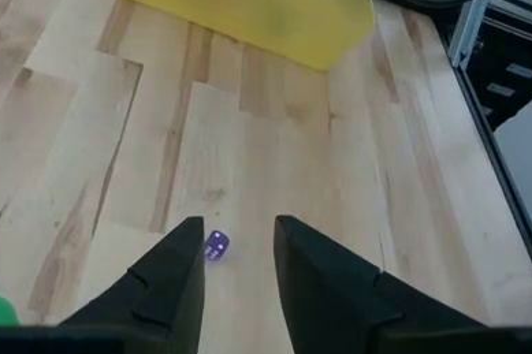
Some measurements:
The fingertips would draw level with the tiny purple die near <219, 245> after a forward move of 0.15 m.
